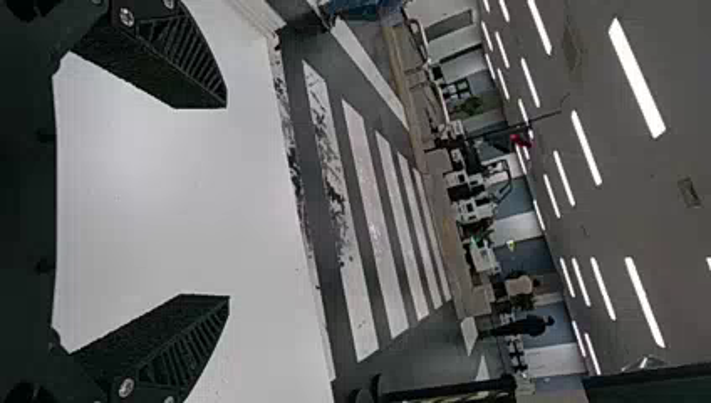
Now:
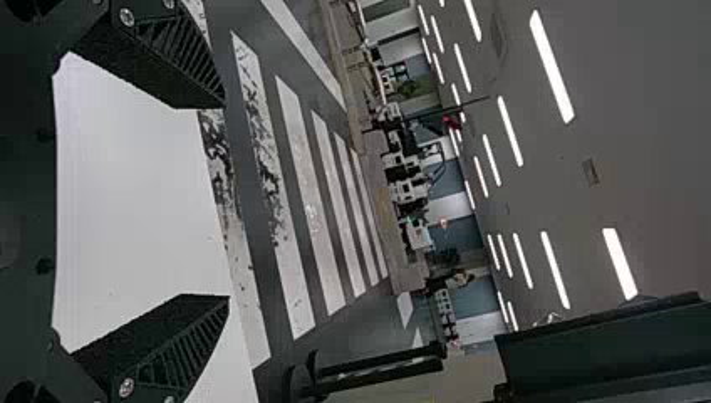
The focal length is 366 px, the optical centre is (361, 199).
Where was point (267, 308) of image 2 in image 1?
[334, 328]
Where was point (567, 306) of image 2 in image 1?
[661, 344]
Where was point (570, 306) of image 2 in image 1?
[665, 344]
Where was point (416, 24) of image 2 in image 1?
[479, 40]
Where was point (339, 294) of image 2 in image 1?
[402, 317]
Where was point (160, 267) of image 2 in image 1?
[257, 300]
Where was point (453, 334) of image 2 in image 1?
[521, 365]
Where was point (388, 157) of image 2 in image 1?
[451, 175]
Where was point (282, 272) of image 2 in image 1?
[347, 293]
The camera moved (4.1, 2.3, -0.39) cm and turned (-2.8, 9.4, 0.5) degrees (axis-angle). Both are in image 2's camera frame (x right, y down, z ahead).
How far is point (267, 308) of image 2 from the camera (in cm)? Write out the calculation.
In image 1: (334, 328)
Lens distortion: small
Without the rotation = (334, 328) rotated by (2.8, -9.4, -0.5) degrees = (274, 312)
Parallax in x = 274 - 267 = 7 px, too small to triangulate
Depth ≈ 214.0 cm
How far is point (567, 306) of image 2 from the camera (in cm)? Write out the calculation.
In image 1: (661, 344)
Lens distortion: small
Without the rotation = (661, 344) rotated by (2.8, -9.4, -0.5) degrees = (569, 307)
Parallax in x = 569 - 567 = 2 px, too small to triangulate
Depth ≈ 559.4 cm
